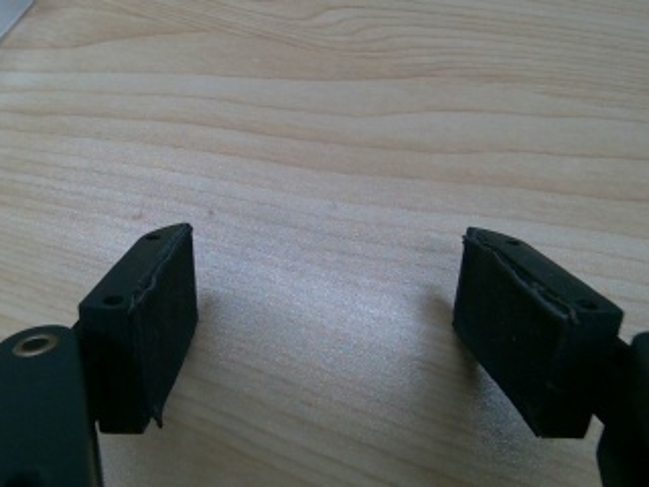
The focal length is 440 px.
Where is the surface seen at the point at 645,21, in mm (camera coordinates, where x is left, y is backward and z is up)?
(-119, -173, 83)

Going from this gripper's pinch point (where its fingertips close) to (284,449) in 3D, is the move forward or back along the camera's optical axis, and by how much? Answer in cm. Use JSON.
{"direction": "back", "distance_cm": 2.0}

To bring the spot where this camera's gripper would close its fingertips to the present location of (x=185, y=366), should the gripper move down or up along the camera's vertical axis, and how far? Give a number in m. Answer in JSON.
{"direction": "down", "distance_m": 0.022}

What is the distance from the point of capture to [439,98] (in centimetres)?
14.6

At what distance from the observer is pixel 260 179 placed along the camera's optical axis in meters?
0.13

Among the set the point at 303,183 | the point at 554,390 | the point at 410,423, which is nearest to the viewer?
the point at 554,390

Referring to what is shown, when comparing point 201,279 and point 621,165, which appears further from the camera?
point 621,165

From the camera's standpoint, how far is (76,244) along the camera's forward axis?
11.2 cm

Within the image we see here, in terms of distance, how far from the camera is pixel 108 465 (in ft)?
0.29

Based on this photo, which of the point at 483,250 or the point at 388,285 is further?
the point at 388,285

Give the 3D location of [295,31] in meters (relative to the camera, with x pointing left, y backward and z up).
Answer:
(0.011, -0.158, 0.076)

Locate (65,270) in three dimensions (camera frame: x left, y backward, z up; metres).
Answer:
(0.066, -0.108, -0.007)

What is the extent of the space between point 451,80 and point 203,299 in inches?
4.27

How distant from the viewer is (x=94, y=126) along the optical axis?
131mm

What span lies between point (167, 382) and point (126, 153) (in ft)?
0.26

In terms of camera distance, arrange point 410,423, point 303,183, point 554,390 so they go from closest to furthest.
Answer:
point 554,390
point 410,423
point 303,183

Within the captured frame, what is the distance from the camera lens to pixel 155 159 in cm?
12.6

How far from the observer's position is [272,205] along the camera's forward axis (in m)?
0.12

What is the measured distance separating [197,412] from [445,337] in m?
0.06

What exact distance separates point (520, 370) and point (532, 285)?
1.4cm

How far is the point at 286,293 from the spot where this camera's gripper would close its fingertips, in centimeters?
1.2

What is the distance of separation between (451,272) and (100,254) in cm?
9.1

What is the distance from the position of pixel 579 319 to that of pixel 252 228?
0.08 meters

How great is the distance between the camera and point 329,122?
0.14m

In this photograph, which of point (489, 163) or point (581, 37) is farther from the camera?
point (581, 37)

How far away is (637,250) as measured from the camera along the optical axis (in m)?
0.12

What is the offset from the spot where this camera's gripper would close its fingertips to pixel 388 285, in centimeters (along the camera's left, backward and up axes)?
(-1.6, 0.0, -0.4)
